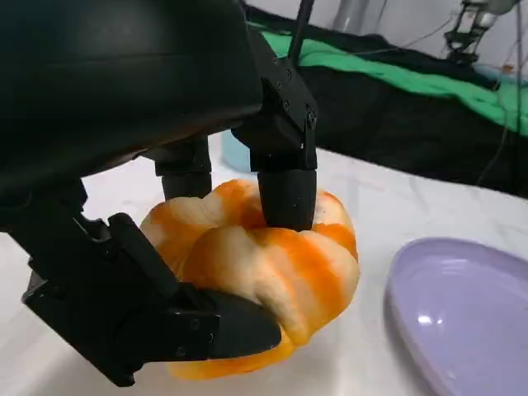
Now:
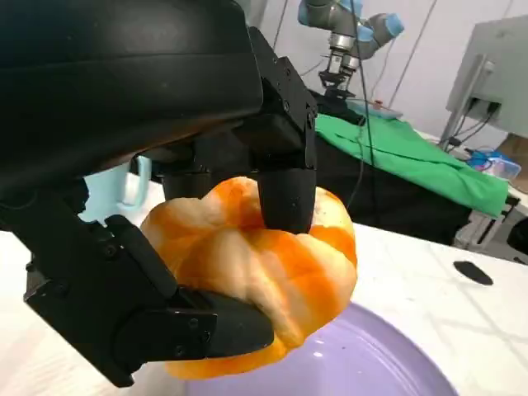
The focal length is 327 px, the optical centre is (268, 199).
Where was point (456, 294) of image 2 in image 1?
out of view
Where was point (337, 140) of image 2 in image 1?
[477, 104]
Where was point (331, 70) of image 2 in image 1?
[460, 29]
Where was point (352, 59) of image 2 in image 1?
[486, 16]
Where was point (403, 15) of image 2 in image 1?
out of view
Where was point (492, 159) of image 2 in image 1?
out of view
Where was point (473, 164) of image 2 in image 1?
out of view
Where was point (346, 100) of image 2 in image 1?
[472, 64]
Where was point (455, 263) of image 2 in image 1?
out of view
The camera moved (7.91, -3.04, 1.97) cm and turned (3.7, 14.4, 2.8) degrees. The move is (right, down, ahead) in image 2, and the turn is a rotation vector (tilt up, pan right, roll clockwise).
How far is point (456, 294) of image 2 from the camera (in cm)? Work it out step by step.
Same point in image 1: out of view, so can't triangulate
Depth by eye: about 43.2 cm
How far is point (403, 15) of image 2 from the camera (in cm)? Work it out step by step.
Same point in image 1: out of view, so can't triangulate
Depth by eye: about 171.6 cm
